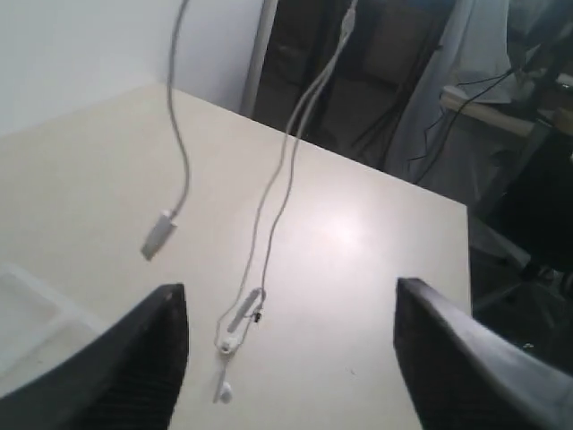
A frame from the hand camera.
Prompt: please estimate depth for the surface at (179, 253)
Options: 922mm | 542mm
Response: 542mm

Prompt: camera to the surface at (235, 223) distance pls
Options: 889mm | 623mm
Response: 623mm

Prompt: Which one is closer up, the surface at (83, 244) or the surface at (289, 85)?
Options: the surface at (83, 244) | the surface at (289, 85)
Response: the surface at (83, 244)

